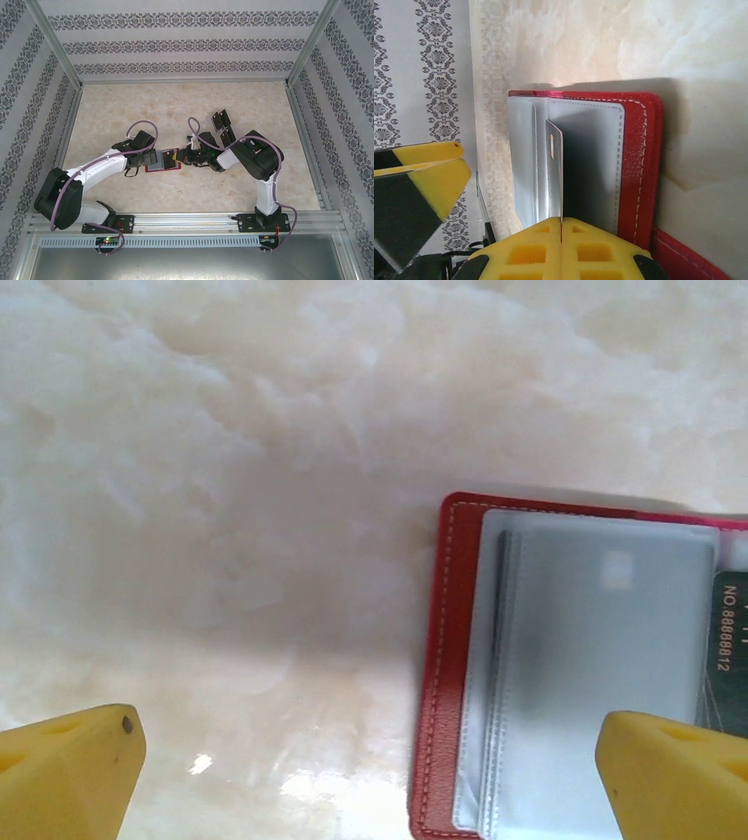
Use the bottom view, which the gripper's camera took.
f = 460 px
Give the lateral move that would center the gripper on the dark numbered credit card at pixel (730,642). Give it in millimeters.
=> right by 103mm
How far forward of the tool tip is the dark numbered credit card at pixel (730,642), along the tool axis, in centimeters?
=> about 3.8cm
